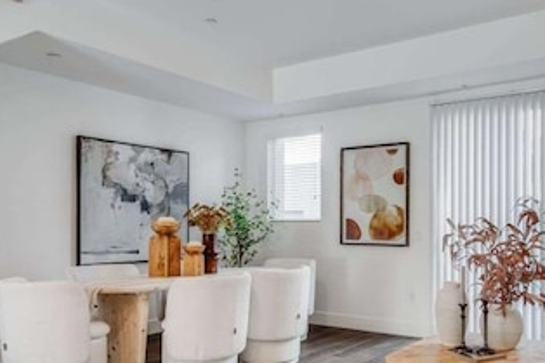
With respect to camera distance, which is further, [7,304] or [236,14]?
[236,14]

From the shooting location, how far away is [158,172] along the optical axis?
577cm

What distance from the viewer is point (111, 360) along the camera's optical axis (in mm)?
4013

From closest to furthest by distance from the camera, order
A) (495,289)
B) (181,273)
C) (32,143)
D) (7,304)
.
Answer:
(495,289)
(7,304)
(181,273)
(32,143)

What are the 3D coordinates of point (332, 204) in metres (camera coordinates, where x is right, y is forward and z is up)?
(0.71, 5.88, -0.27)

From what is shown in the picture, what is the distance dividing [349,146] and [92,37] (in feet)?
8.85

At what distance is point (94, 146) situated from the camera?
17.4ft

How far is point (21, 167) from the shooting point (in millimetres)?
4895

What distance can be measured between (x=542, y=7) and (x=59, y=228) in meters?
4.52

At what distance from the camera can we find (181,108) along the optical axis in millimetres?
6110

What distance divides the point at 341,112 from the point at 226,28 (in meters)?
1.72

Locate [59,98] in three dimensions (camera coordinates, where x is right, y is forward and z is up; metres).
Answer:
(-1.85, 5.17, 0.72)

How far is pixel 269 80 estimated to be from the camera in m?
5.74

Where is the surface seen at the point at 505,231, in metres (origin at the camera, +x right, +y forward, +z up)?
(2.18, 4.47, -0.46)

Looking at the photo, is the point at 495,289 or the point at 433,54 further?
the point at 433,54

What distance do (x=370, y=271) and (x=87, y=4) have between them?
11.6 ft

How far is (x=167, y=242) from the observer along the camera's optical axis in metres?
4.13

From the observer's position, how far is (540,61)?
3883 millimetres

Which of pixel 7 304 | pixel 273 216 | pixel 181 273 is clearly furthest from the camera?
pixel 273 216

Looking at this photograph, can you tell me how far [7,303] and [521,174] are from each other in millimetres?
4020

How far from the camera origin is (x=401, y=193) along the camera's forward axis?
524cm

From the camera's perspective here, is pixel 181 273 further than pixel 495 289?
Yes

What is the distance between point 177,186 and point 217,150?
766mm
